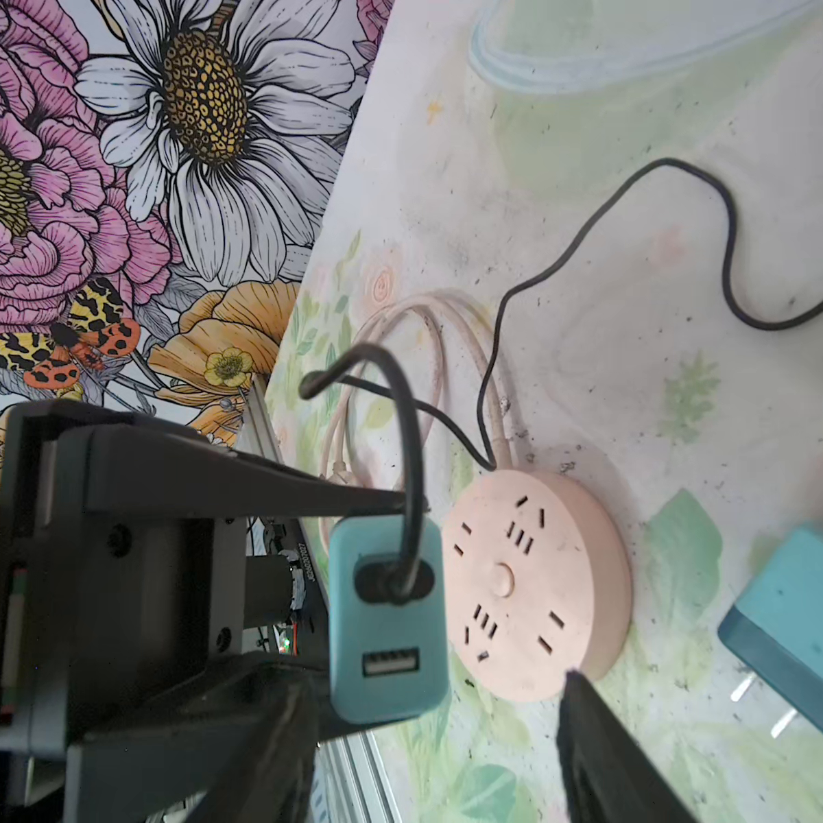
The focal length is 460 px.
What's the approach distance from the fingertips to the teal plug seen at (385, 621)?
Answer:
0.5 in
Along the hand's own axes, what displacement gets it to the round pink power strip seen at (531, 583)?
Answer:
right by 1.6 in; down by 2.5 in; forward by 3.8 in
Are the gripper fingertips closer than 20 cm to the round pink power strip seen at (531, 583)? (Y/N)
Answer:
Y
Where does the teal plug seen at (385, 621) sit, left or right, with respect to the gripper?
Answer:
left
